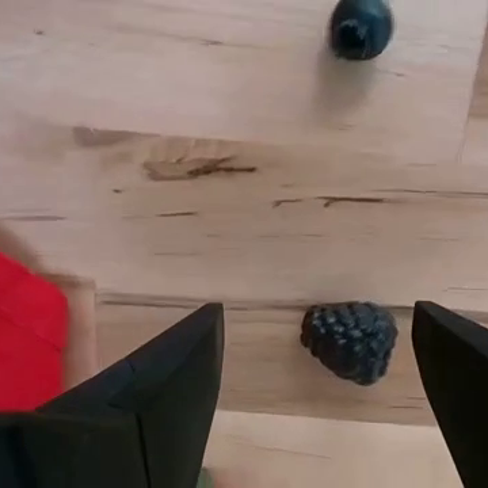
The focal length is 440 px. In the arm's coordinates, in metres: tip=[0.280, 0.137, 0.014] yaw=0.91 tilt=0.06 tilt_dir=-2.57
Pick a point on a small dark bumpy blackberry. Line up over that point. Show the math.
Small dark bumpy blackberry: at (351, 340)
Going straight down, the gripper lands at: (322, 278)
Offset right in the picture ≈ 0.007 m
Offset up in the picture ≈ -0.009 m
Picture right, in the arm's axes = (cos(yaw), sin(yaw)) = (cos(0.91), sin(0.91)) = (0.614, 0.790)
Picture up, in the arm's axes = (-sin(yaw), cos(yaw)) = (-0.790, 0.614)
Move = offset right · picture right + offset up · picture up = 0.007 · (0.614, 0.790) + (-0.009) · (-0.790, 0.614) = (0.011, 0.000) m
Target = tip + move = (0.280, 0.137) + (0.011, 0.000) = (0.291, 0.137) m
Length of the move = √(0.011² + 0.000²) = 0.011 m
Lined up before the move (within 0.02 m)? 0.011 < 0.02, so yes
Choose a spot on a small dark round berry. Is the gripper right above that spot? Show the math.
Small dark round berry: at (362, 27)
Going straight down, the gripper lands at: (322, 278)
Offset right in the picture ≈ 0.007 m
Offset up in the picture ≈ 0.068 m
Picture right, in the arm's axes = (cos(yaw), sin(yaw)) = (cos(0.91), sin(0.91)) = (0.614, 0.790)
Picture up, in the arm's axes = (-sin(yaw), cos(yaw)) = (-0.790, 0.614)
Move = offset right · picture right + offset up · picture up = 0.007 · (0.614, 0.790) + 0.068 · (-0.790, 0.614) = (-0.049, 0.047) m
Target = tip + move = (0.280, 0.137) + (-0.049, 0.047) = (0.231, 0.184) m
Length of the move = √((-0.049)² + 0.047²) = 0.068 m
Lined up (within 0.02 m)? 0.068 ≥ 0.02, so no
